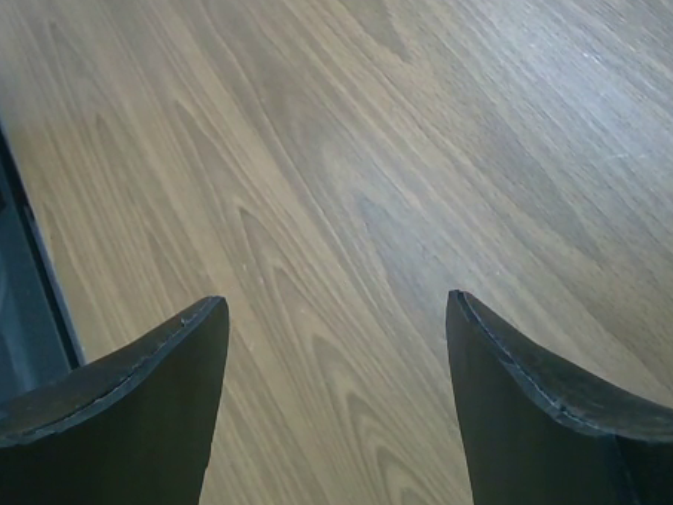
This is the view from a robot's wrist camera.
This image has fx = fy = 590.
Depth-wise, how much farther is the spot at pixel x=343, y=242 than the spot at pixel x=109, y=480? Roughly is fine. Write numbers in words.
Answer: Twenty-two centimetres
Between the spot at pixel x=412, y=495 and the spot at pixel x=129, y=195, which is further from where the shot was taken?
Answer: The spot at pixel x=129, y=195
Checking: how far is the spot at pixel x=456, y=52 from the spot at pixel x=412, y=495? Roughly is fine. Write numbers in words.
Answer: Twenty-one centimetres
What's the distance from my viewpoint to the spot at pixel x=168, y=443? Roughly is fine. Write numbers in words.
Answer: Ten centimetres
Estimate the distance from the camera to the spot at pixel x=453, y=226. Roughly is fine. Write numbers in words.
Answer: Twenty-seven centimetres
